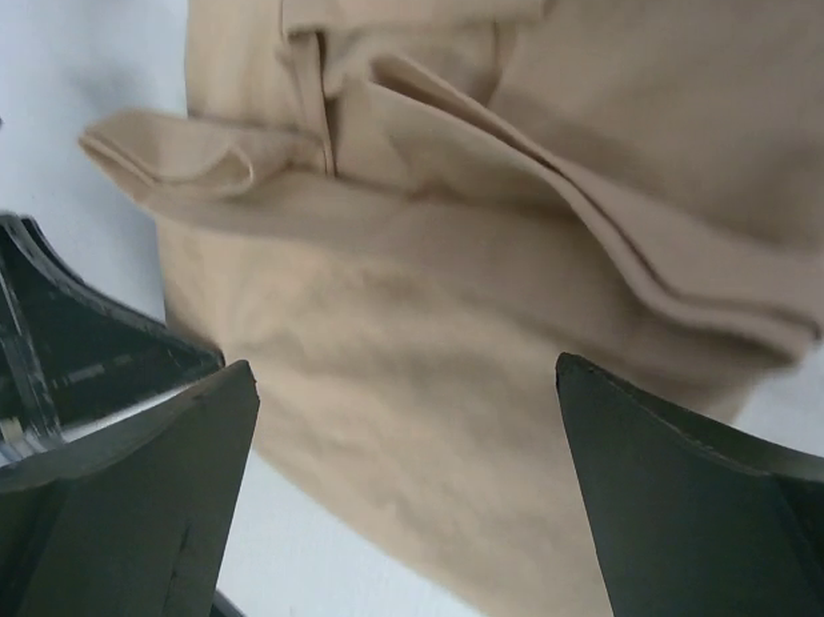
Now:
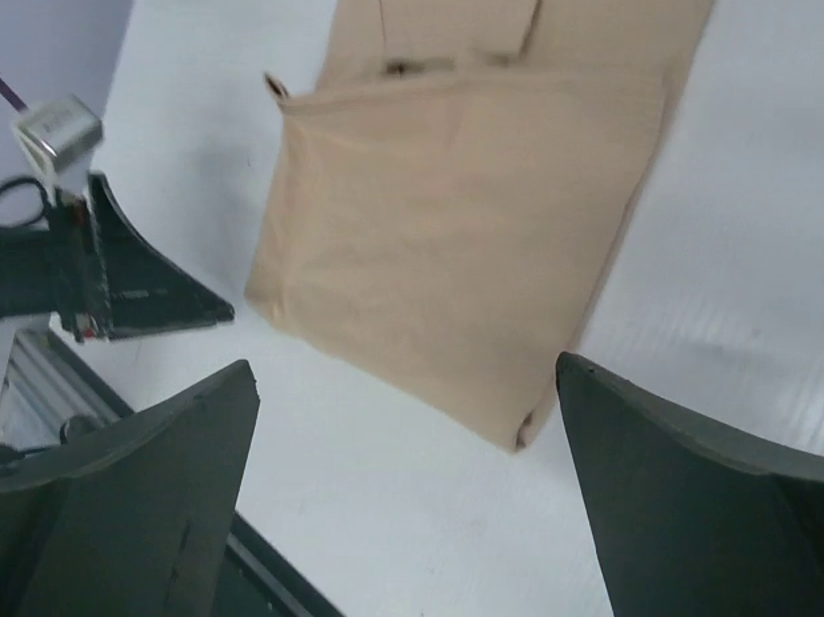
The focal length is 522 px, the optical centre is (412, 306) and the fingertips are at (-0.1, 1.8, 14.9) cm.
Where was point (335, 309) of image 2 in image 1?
[288, 429]
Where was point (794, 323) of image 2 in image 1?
out of view
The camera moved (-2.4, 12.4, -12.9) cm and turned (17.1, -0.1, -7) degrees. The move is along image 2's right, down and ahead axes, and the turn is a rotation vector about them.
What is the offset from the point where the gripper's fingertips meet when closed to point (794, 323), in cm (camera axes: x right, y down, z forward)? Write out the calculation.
Match in image 1: out of view, so can't triangulate
Depth by eye ≈ 22.8 cm
Right of the camera ≈ 16.9 cm
Down from the camera ≈ 0.7 cm
Offset = (right, down, depth) − fingertips = (16.9, 0.7, 22.8) − (-0.1, 1.8, 14.9) = (17.0, -1.1, 7.9) cm
Between the fingers? no
